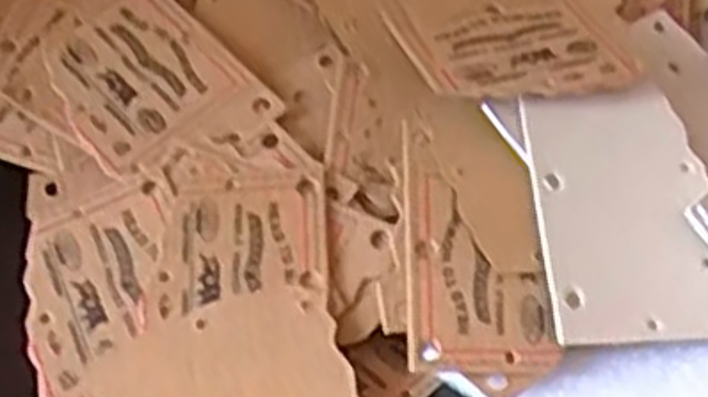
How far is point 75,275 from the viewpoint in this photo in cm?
34.5

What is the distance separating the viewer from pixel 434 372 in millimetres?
329

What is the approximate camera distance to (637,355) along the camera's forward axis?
0.334 meters

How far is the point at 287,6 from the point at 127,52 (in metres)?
0.055

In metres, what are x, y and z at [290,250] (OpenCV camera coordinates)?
(-0.018, 0.015, 0.346)

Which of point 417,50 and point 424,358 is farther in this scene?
point 417,50

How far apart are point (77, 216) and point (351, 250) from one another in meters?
0.083

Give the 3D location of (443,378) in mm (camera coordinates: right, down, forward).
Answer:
(25, 50, 329)

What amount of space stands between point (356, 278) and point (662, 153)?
0.099 metres

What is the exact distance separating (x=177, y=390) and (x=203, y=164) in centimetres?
7.2

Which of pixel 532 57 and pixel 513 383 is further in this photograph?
pixel 532 57

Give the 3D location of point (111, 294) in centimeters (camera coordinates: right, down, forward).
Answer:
(-7.0, 2.8, 34.2)

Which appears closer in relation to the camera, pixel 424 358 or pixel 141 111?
pixel 424 358

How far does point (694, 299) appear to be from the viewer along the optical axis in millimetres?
336

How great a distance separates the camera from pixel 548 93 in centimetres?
35.0

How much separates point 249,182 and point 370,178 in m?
0.037

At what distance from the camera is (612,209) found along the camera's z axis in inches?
13.45

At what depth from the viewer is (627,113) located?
1.162 ft

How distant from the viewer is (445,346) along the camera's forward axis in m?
0.330

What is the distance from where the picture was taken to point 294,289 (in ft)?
1.123

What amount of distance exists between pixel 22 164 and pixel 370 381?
0.430 feet
